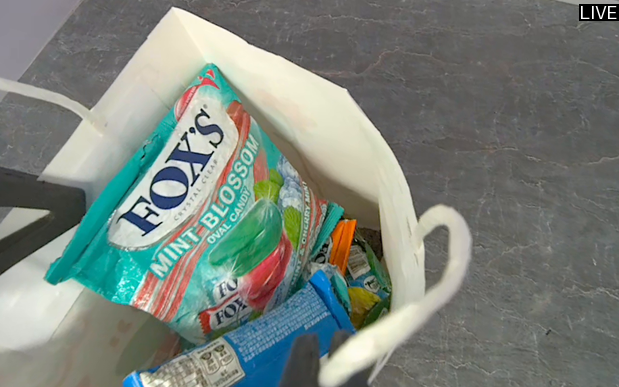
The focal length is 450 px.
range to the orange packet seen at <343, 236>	29 cm.
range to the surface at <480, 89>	50 cm.
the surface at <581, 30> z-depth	50 cm.
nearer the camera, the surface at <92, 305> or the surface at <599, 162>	The surface at <92, 305>.
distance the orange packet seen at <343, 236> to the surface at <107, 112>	15 cm.
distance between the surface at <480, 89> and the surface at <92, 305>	43 cm.
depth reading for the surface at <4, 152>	61 cm.
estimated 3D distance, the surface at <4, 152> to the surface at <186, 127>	51 cm.
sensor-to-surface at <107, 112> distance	23 cm.
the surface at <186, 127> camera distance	24 cm.
